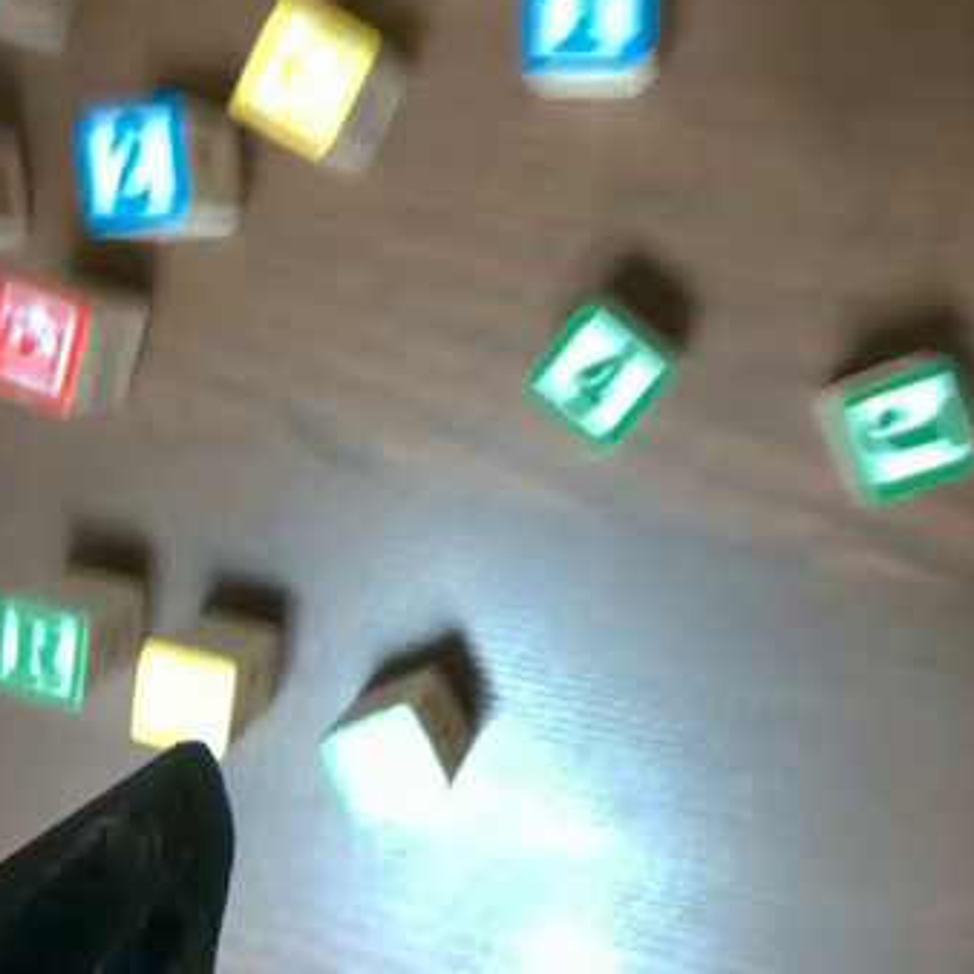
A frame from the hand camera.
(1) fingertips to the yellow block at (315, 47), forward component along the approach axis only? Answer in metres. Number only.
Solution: 0.189
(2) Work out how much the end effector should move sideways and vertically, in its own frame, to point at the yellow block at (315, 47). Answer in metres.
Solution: left: 0.076 and up: 0.066
